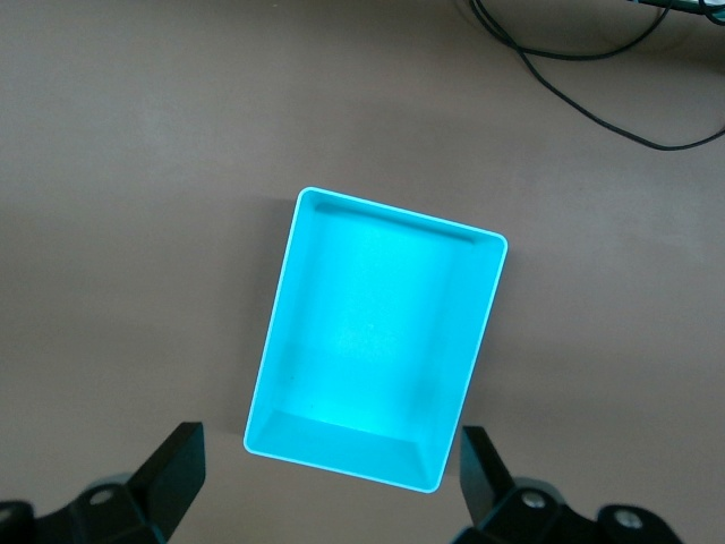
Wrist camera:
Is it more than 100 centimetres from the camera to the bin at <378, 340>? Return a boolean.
False
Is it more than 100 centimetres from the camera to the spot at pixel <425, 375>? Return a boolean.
False
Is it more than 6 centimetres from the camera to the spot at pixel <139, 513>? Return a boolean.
True
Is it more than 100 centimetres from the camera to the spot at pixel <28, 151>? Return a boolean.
False
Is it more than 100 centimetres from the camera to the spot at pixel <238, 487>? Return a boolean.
False
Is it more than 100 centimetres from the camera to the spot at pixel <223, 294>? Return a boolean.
False
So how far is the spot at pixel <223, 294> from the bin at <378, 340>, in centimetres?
Roughly 22.1 centimetres
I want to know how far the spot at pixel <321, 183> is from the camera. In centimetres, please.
Roughly 57.9 centimetres
